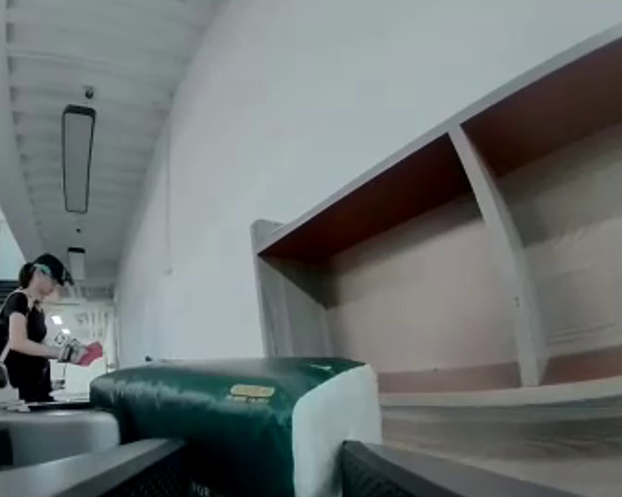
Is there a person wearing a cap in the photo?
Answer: Yes, a person on the left is wearing a dark cap.
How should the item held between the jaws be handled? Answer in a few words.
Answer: Grip gently, avoid crushing it.
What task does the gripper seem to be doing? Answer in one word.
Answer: Shelving
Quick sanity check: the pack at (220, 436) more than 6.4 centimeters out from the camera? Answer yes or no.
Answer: Yes.
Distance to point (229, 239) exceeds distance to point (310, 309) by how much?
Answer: 34 centimeters.
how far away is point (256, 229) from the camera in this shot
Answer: 44 centimeters.
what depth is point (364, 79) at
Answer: 48 centimeters.
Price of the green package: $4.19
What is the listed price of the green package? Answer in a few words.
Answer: $4.19
